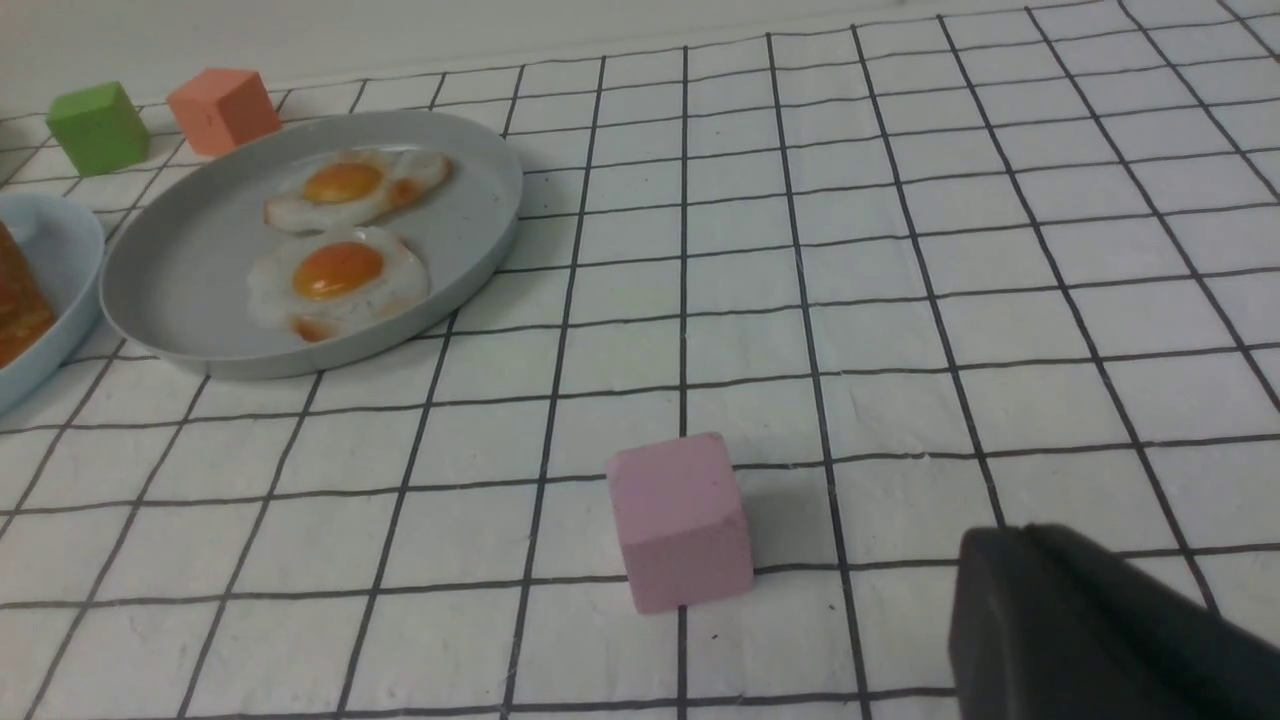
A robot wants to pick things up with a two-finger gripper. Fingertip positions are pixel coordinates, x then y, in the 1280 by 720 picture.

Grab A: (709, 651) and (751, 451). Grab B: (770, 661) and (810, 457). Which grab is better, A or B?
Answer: A

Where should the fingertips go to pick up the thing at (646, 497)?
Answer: [[587, 561], [777, 522]]

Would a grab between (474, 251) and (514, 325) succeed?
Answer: No

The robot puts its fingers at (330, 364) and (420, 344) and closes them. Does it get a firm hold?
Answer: No

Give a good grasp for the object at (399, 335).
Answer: [[404, 295], [439, 377]]

